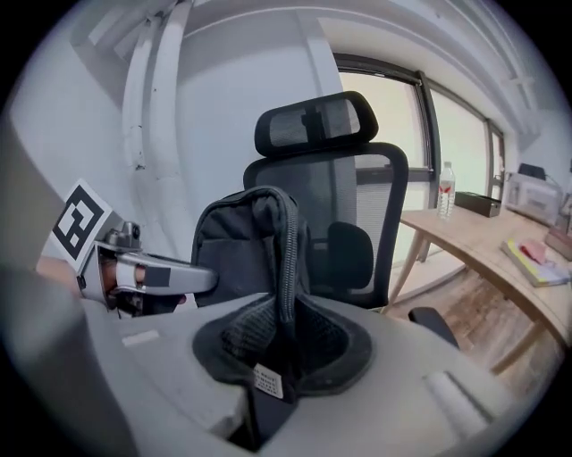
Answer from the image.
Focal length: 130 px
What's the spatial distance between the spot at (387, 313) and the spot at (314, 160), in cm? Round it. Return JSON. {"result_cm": 116}
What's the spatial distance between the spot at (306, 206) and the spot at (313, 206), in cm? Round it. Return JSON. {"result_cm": 2}
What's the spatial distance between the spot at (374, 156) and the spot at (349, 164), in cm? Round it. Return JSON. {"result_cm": 8}
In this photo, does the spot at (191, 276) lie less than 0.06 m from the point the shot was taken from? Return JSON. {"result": false}
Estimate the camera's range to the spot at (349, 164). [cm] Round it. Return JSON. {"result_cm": 35}
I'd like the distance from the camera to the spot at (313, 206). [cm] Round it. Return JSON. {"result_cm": 41}
